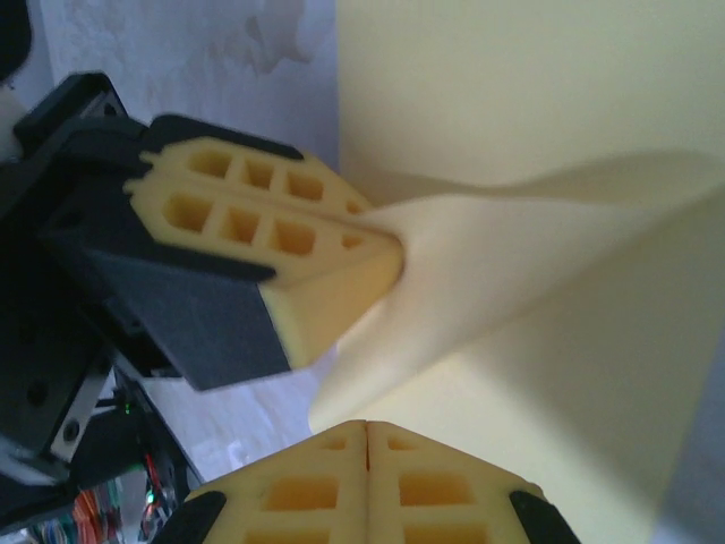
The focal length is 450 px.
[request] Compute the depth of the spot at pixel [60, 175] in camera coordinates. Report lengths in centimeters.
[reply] I'd say 10.2 cm.
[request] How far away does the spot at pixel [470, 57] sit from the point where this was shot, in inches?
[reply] Somewhere near 3.8 in.
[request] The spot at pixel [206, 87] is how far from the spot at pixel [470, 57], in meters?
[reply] Approximately 0.146 m.
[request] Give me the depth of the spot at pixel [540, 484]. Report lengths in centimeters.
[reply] Maybe 10.1 cm.
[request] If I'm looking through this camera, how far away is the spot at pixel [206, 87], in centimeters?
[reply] 20.0 cm from the camera.
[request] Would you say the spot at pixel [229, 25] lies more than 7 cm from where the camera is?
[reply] Yes.
